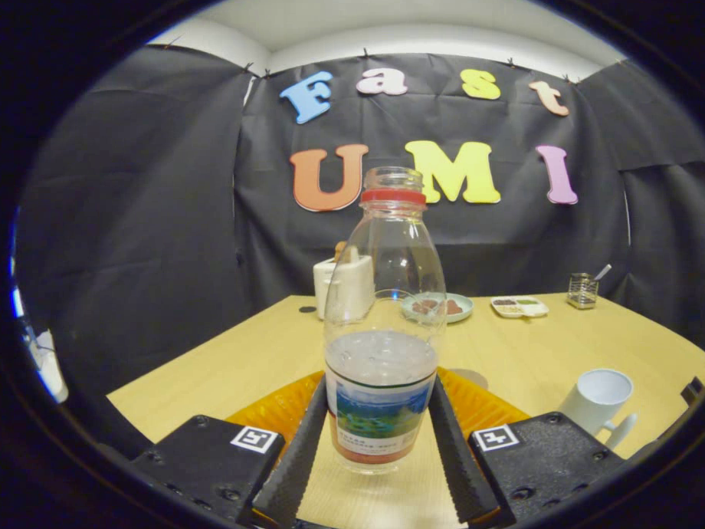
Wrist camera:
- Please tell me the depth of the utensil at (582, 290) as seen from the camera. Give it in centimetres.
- about 48.8 cm
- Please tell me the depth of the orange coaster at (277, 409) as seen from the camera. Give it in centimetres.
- about 9.5 cm
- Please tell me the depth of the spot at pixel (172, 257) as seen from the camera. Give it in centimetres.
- about 71.4 cm
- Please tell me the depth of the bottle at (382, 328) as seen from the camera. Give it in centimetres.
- about 9.6 cm
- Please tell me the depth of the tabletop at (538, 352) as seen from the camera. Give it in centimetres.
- about 33.7 cm
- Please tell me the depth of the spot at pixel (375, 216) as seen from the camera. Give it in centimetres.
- about 10.7 cm
